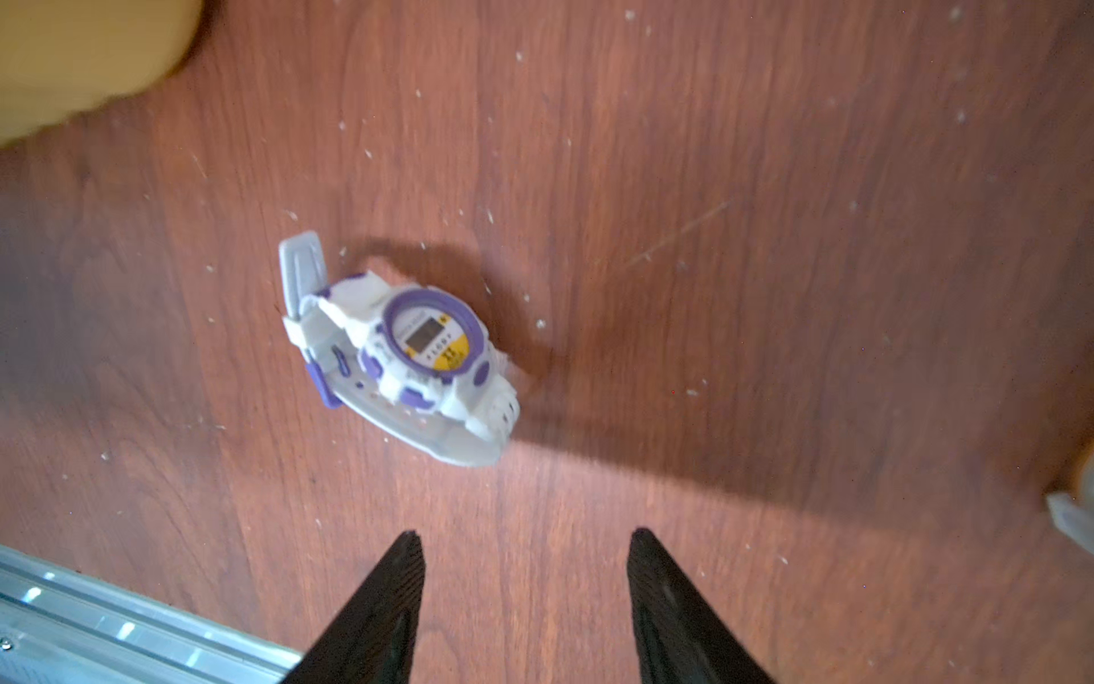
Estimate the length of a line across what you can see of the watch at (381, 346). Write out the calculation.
Actual size ≈ 6.7 cm
Edges: (285, 301), (519, 412)
Apparent size = sqrt((519 - 285)^2 + (412 - 301)^2) = 259 px
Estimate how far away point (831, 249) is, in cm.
8.7
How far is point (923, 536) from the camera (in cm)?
10.2
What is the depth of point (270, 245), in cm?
11.9
